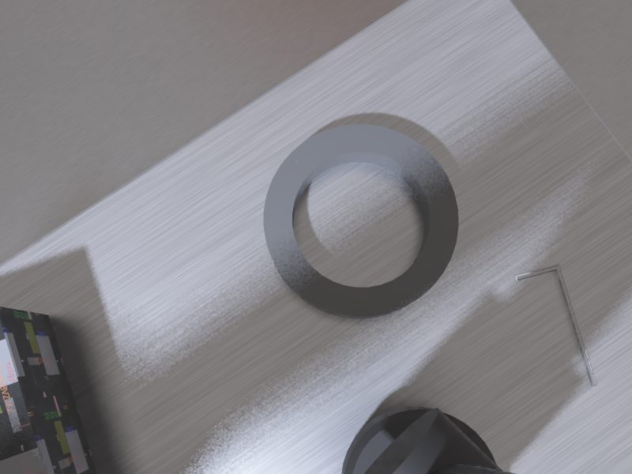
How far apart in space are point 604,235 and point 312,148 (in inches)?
6.97

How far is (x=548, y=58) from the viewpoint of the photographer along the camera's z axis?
1.583ft

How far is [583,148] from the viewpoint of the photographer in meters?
0.47

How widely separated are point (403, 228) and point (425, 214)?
0.64 inches

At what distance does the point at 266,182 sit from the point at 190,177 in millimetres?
45

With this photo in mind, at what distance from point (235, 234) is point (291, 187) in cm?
4.6

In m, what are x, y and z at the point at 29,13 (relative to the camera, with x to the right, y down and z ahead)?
(-0.462, -0.362, 1.299)

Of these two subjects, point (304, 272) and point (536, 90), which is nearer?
point (304, 272)

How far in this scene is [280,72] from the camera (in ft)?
4.21

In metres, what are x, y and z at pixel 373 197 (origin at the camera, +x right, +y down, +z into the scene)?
(0.033, -0.023, 0.469)

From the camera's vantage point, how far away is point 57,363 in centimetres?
44.3

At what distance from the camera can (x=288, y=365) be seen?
17.90 inches

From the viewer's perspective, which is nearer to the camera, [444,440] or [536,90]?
[444,440]

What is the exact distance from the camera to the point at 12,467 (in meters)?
0.37

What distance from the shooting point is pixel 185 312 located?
1.506ft

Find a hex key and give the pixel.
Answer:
[570, 312]

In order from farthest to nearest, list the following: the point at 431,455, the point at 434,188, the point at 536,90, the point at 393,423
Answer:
the point at 536,90
the point at 434,188
the point at 393,423
the point at 431,455

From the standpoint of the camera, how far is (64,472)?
15.53 inches
